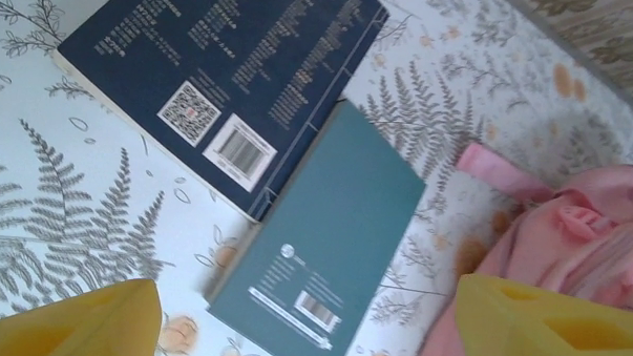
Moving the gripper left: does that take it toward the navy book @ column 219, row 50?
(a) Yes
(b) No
(a)

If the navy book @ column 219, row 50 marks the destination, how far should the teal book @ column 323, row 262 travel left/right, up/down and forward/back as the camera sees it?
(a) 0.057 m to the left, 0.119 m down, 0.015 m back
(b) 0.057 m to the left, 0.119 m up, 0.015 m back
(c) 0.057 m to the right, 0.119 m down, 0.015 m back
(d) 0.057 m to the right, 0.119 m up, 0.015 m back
(b)

